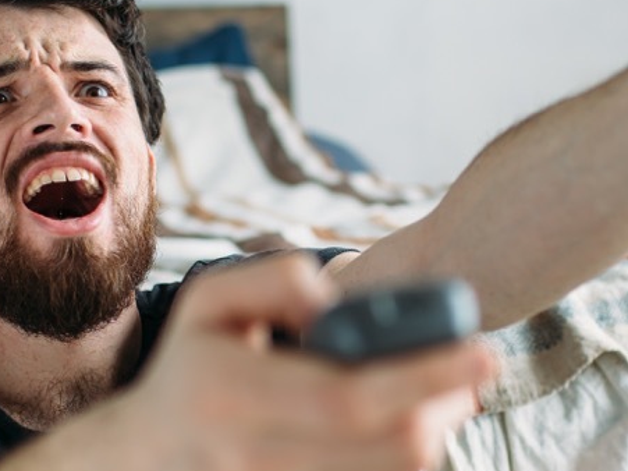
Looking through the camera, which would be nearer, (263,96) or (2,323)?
(2,323)

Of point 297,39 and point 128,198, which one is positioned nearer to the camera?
point 128,198

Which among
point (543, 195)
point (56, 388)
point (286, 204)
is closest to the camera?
point (543, 195)

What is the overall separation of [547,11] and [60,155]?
9.29ft

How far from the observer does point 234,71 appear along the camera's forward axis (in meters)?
3.06

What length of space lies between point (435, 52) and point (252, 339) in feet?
10.5

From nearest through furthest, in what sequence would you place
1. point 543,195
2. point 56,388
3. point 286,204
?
point 543,195, point 56,388, point 286,204

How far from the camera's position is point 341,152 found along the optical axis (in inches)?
120

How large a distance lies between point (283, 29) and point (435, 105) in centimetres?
51

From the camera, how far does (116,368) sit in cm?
110

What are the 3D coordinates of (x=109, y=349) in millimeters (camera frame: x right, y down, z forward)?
(-160, 89, 1090)

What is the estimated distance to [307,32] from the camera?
11.6 ft

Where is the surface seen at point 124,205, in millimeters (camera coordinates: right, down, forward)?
(-152, -24, 1115)

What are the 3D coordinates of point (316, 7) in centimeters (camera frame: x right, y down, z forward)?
(1, -58, 352)

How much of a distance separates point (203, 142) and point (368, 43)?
88 cm

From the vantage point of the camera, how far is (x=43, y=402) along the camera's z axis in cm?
108

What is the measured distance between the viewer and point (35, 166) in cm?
110

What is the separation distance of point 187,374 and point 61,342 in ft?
1.96

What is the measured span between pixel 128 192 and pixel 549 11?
110 inches

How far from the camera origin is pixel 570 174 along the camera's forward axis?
898mm

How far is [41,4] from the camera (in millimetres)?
1195

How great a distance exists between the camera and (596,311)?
152cm

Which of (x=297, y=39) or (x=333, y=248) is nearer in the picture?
(x=333, y=248)
